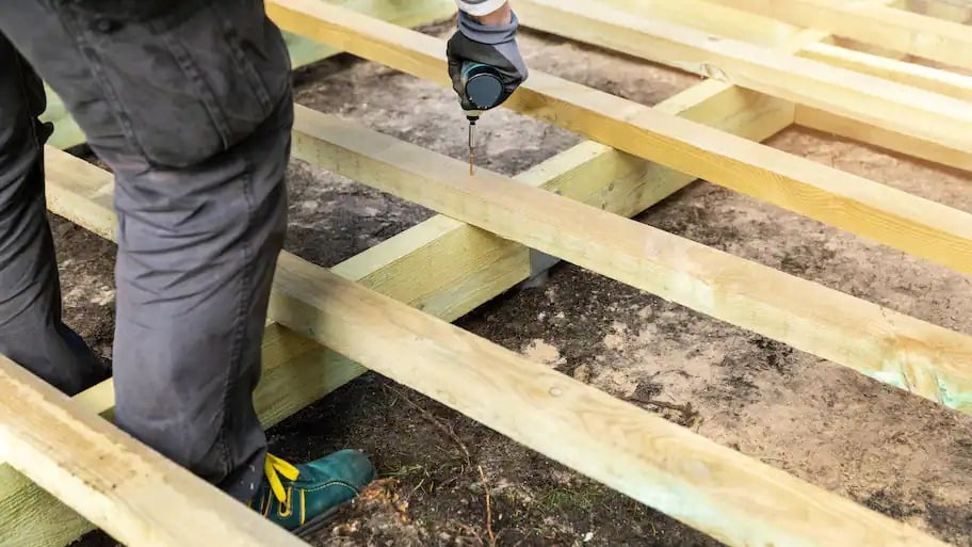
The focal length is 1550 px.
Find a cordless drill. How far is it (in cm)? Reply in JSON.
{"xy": [479, 97], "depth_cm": 253.3}
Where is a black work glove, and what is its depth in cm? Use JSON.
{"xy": [486, 53], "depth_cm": 247.4}
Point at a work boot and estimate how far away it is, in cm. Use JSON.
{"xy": [310, 489], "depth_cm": 232.8}
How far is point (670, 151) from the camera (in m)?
2.83
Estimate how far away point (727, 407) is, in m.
2.56
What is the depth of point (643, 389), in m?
2.60
